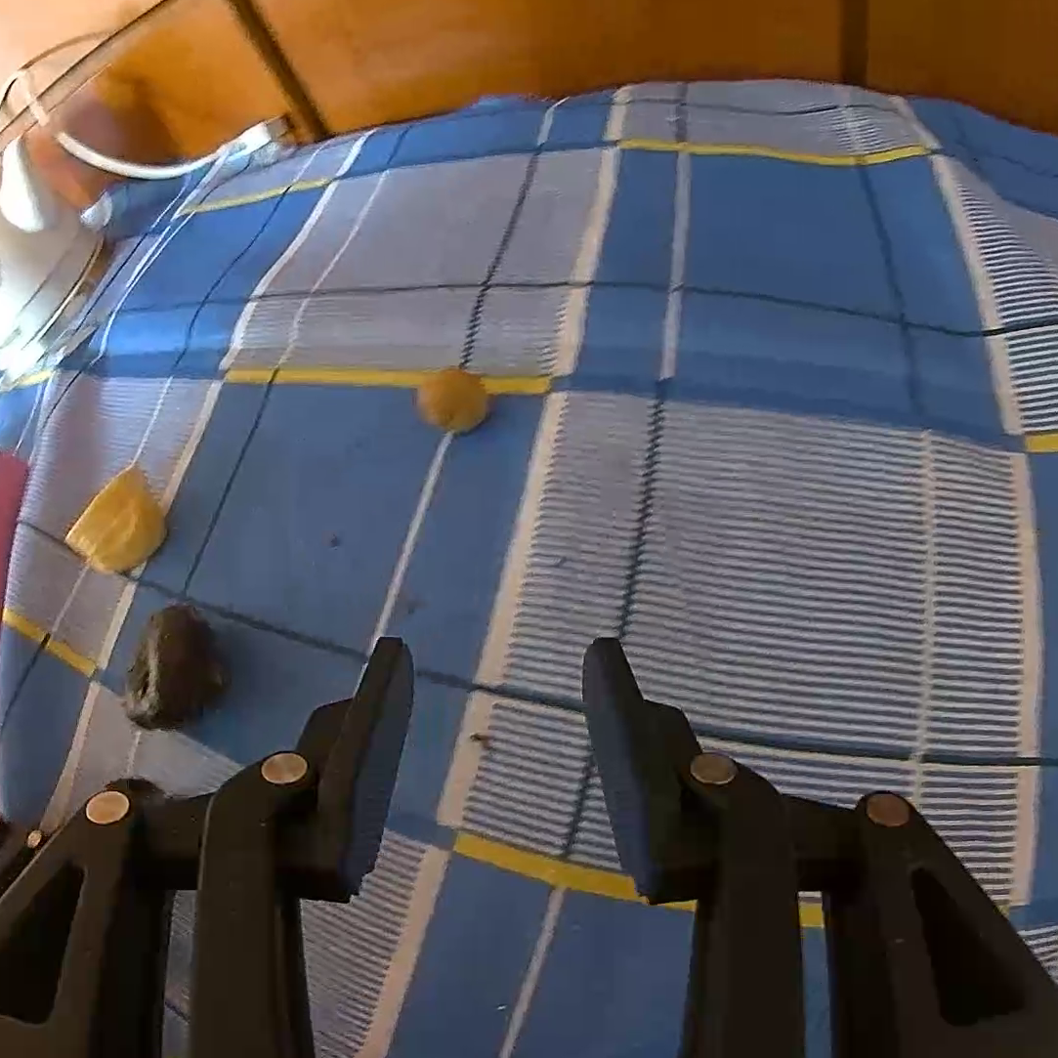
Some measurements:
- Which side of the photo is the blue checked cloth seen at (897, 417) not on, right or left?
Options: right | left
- left
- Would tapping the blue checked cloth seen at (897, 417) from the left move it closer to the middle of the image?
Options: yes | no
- no
